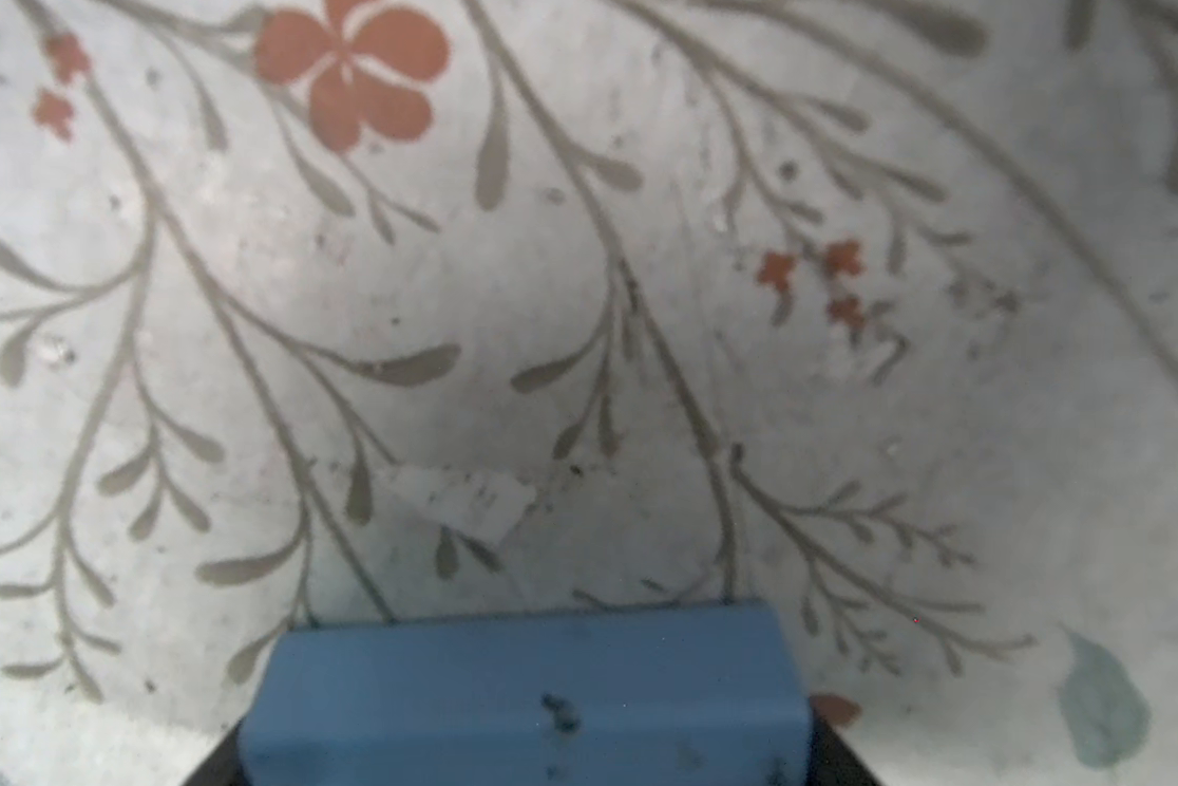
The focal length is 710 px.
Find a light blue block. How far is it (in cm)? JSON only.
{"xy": [513, 754], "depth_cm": 7.6}
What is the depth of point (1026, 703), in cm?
9.3
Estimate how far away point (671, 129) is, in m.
0.063
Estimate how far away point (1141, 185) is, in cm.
6.5
